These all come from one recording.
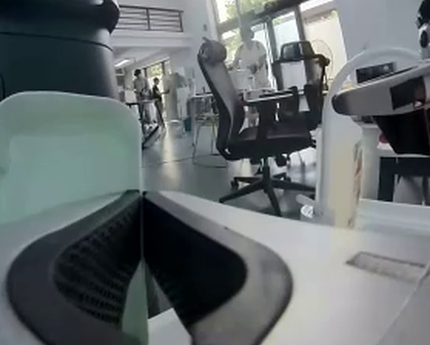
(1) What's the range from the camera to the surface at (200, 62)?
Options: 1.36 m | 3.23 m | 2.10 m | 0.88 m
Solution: 1.36 m
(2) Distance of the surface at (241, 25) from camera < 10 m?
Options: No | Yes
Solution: Yes
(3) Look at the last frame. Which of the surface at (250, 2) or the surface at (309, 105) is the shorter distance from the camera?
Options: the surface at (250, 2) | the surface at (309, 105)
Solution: the surface at (309, 105)
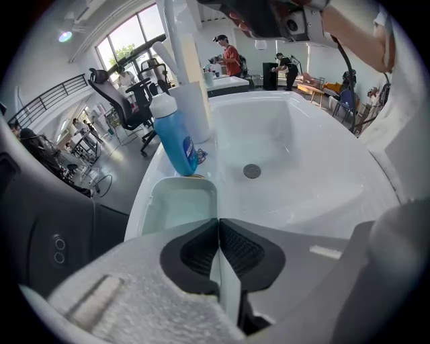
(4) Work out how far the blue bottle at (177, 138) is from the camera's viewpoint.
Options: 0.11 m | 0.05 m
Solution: 0.11 m
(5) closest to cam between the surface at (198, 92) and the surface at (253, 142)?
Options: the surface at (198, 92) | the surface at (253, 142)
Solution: the surface at (198, 92)
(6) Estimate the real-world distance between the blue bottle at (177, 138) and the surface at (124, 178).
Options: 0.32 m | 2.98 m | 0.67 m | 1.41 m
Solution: 1.41 m
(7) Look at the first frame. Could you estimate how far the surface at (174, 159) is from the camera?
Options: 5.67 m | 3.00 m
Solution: 3.00 m
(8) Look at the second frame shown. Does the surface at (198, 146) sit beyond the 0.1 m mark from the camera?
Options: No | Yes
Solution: Yes
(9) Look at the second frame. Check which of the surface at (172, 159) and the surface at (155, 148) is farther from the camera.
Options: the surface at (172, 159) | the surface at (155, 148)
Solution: the surface at (155, 148)
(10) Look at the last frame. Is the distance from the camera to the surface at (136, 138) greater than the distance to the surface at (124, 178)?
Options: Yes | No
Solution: Yes
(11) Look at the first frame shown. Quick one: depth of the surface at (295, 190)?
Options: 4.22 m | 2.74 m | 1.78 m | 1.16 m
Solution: 1.78 m
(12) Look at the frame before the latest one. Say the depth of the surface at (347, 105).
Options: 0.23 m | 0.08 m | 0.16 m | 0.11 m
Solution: 0.23 m
